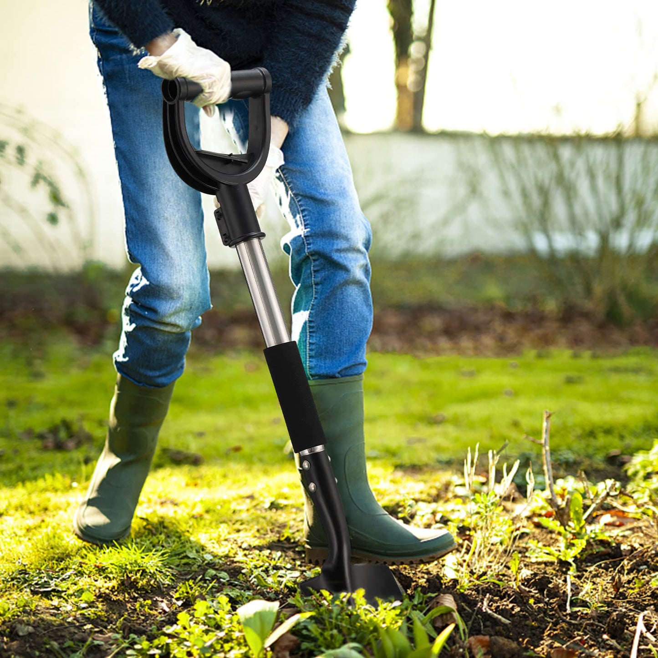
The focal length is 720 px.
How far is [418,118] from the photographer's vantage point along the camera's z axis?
923cm

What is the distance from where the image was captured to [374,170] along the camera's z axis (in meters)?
6.87

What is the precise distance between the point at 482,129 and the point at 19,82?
4209mm

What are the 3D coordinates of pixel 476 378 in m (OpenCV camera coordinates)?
(0.93, 0.31, 4.51)

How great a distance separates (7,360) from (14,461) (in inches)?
89.7

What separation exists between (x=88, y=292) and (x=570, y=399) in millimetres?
4233

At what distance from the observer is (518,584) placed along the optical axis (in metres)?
1.68

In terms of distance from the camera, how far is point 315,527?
5.54 feet

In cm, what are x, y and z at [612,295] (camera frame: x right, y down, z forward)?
(240, -29, 607)

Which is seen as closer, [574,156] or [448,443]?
[448,443]

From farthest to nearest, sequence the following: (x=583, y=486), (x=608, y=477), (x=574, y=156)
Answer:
(x=574, y=156)
(x=608, y=477)
(x=583, y=486)

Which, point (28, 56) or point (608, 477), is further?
point (28, 56)

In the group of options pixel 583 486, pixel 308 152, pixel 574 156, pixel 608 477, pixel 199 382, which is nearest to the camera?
pixel 308 152

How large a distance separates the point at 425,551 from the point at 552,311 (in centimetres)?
538

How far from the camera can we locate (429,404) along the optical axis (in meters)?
3.98

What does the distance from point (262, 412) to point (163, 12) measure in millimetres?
2563

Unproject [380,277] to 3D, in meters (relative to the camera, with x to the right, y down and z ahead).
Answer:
(0.49, -0.49, 6.83)

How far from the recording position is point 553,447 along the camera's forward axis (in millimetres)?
2885

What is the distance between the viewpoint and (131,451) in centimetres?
200

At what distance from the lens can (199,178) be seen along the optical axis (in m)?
1.54

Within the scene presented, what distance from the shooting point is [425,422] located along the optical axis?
11.8ft

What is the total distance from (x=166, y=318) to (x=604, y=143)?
5.09 meters

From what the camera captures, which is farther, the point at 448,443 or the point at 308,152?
the point at 448,443
